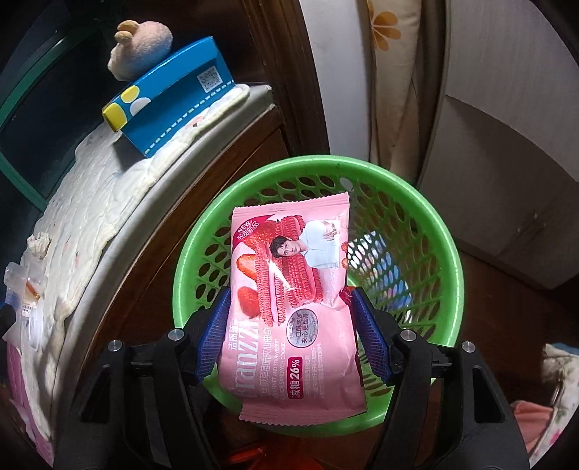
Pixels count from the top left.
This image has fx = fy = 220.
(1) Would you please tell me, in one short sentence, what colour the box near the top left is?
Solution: The box is mainly blue.
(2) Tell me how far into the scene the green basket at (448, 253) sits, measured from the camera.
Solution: 0.170m
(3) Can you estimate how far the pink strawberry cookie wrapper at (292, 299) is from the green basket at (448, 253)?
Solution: 0.160m
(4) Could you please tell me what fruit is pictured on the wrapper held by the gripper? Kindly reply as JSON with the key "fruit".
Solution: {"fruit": "strawberry"}
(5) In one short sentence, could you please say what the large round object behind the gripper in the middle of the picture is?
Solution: It is a green plastic basket with holes in its sides.
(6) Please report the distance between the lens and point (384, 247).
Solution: 0.283m
